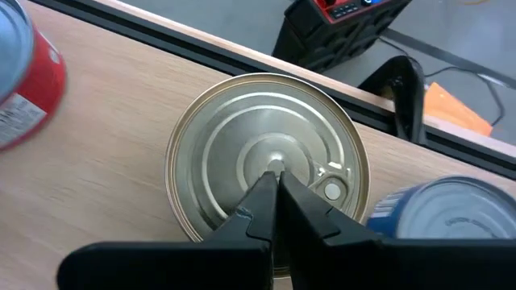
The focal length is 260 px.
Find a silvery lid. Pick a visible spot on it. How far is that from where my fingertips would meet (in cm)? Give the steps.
Where the fingertips would meet: at (282, 187), depth ≈ 10.9 cm
Silvery lid: at (242, 153), depth ≈ 11.6 cm
Forward = object depth - fingertip depth = 11.6 - 10.9 = 0.7 cm
Right of the fingertips ≈ -1.7 cm
Down from the fingertips ≈ -1.4 cm
Distance = sqrt(forward^2 + right^2 + down^2) = sqrt(0.7^2 + (-1.7)^2 + (-1.4)^2) = 2.3 cm
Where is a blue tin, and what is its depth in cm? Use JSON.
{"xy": [451, 213], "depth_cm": 11.8}
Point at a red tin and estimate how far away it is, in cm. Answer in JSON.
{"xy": [24, 72], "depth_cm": 11.0}
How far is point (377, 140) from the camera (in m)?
0.16
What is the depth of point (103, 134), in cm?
13.5
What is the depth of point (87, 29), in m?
0.15
